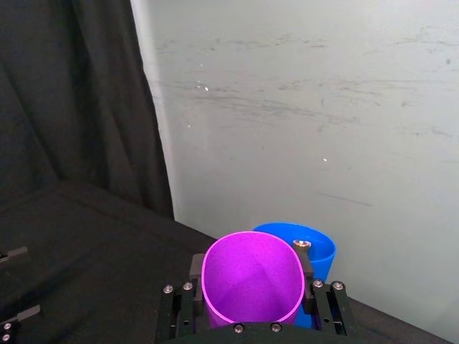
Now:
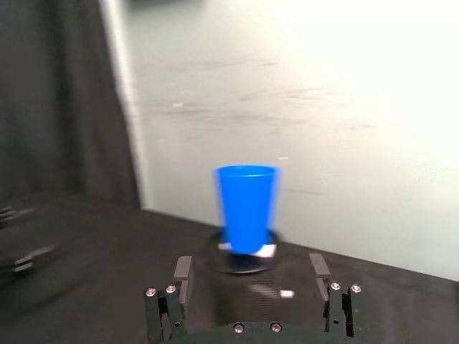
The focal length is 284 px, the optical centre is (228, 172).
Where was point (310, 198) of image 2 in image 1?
[355, 207]
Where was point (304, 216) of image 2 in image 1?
[346, 226]
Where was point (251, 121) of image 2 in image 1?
[291, 114]
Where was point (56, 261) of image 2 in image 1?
[67, 285]
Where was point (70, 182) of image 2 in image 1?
[94, 171]
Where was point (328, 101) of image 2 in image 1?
[393, 97]
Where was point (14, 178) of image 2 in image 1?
[36, 171]
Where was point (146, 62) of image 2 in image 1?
[171, 39]
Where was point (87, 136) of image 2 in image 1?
[109, 123]
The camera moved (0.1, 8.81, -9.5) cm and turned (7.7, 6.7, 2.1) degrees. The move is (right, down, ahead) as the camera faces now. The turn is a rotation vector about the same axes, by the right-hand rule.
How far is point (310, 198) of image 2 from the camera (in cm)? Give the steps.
Same point in image 1: (355, 207)
Lens distortion: small
Without the rotation = (355, 207) rotated by (-7.7, -6.7, -2.1) degrees = (321, 240)
Shift in y = 240 − 198 = 42 px
Pixels from centre = 240 − 172 = 68 px
Depth = (focal length × move down − pixels from centre × move ahead) ÷ shift = (284 × 8.81 − 68 × (-9.5)) ÷ 42 = (2502.04 − (-646)) ÷ 42 = 3148.04 ÷ 42 = 75.0 cm
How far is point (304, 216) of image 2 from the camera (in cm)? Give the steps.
Same point in image 1: (346, 226)
Lens distortion: small
Without the rotation = (346, 226) rotated by (-7.7, -6.7, -2.1) degrees = (314, 260)
Shift in y = 260 − 216 = 44 px
Pixels from centre = 260 − 172 = 88 px
Depth = (focal length × move down − pixels from centre × move ahead) ÷ shift = (284 × 8.81 − 88 × (-9.5)) ÷ 44 = (2502.04 − (-836)) ÷ 44 = 3338.04 ÷ 44 = 75.9 cm
